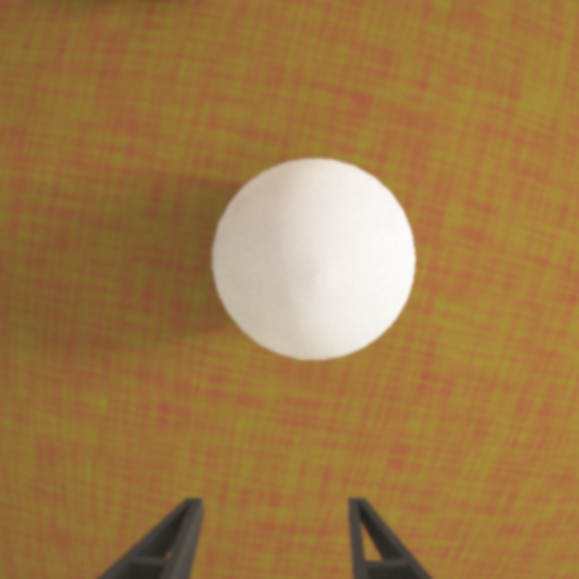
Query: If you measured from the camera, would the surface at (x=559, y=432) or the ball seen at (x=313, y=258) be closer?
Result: the ball seen at (x=313, y=258)
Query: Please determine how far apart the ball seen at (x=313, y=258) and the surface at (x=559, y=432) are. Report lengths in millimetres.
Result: about 173 millimetres
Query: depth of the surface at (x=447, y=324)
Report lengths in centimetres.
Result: about 21.8 centimetres
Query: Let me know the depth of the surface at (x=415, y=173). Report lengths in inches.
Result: about 8.0 inches
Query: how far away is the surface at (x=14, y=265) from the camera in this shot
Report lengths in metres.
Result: about 0.207 metres
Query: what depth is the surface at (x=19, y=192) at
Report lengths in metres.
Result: about 0.201 metres
